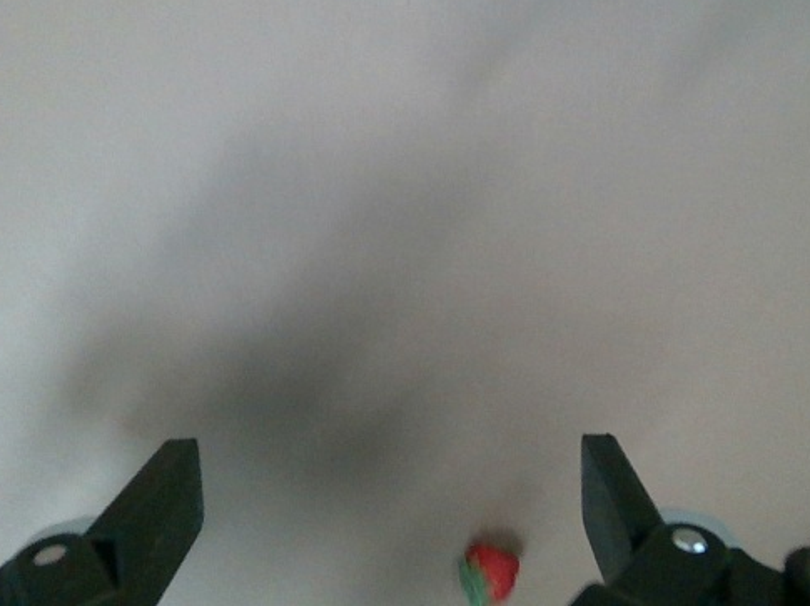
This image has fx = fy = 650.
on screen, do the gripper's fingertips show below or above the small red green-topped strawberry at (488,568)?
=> Above
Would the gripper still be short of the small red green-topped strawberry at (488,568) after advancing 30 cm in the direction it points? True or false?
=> False
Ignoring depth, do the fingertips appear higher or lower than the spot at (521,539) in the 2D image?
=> Higher
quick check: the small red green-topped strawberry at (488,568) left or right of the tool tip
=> Right
